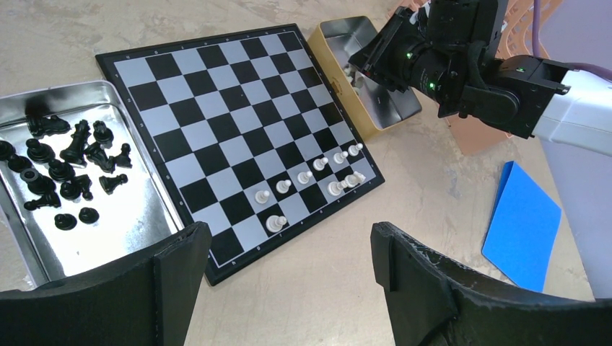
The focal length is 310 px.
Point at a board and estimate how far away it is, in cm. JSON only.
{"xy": [237, 111], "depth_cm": 39.0}
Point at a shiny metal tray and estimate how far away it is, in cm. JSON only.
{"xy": [62, 252], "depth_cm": 28.4}
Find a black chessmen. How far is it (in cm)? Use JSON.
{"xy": [52, 125], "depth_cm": 30.3}
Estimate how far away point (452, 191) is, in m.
0.548
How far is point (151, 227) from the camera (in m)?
0.322
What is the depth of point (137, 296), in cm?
8.3
